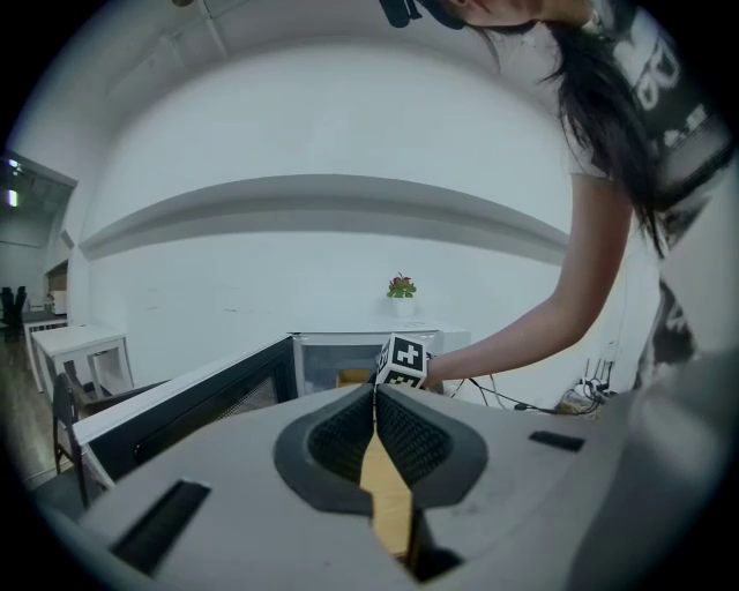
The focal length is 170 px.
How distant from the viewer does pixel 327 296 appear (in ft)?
2.250

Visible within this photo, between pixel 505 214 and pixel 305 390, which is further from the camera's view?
pixel 505 214

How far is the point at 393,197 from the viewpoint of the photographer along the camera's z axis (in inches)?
26.69

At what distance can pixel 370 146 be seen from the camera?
1.772 ft

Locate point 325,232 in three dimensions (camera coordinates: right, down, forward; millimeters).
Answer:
(-193, -260, 683)

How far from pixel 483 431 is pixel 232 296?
878mm

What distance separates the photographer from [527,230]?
792 millimetres

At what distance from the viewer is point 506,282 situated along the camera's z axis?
2.587ft

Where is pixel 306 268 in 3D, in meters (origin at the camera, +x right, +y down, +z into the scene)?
(-0.265, -0.109, 0.677)

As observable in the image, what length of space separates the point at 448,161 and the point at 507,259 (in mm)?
587

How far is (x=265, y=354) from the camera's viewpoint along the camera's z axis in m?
0.241

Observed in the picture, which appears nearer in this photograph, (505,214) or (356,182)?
(356,182)

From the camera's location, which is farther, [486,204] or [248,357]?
[486,204]

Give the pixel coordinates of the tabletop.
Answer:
[387, 509]

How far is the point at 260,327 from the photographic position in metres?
0.655

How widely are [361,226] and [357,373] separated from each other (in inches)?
22.23

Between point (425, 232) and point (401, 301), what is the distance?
1.172 ft

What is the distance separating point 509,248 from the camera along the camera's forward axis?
2.601 ft
